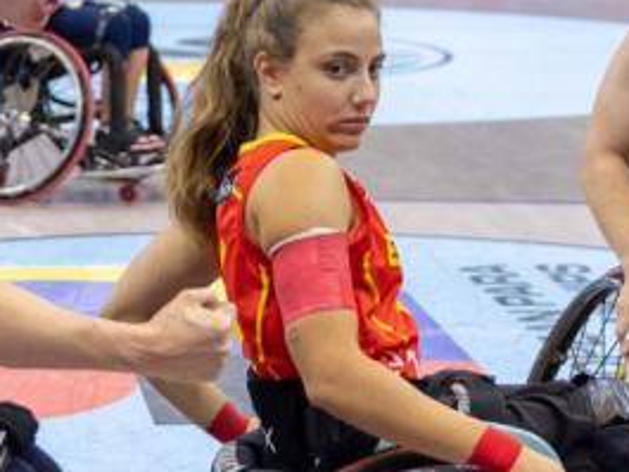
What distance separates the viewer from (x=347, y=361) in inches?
114

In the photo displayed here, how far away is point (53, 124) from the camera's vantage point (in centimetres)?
779

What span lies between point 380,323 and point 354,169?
5541 millimetres

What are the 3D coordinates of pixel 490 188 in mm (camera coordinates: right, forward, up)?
(593, 8206, 160)

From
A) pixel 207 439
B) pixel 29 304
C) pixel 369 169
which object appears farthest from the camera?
pixel 369 169

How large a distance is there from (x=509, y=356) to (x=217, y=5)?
27.0 ft

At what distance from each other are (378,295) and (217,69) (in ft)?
1.22

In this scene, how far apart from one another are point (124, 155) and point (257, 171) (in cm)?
491

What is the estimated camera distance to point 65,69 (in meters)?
7.78

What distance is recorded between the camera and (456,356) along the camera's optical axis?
5.79m

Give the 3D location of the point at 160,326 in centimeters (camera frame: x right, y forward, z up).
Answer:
(-16, 258, -10)

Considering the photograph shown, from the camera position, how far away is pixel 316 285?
293cm

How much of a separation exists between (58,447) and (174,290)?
1.88m

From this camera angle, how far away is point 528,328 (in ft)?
20.0

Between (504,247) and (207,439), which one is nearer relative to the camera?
(207,439)

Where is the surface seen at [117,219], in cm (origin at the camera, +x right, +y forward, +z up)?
(-62, 773, 5)

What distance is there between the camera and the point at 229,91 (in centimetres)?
319

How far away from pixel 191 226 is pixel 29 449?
1.43ft

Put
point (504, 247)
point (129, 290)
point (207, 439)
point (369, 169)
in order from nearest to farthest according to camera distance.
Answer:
point (129, 290), point (207, 439), point (504, 247), point (369, 169)

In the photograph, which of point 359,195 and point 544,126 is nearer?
point 359,195

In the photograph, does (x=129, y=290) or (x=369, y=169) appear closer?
(x=129, y=290)

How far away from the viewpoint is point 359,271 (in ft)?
10.1

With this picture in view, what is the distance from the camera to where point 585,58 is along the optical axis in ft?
38.8
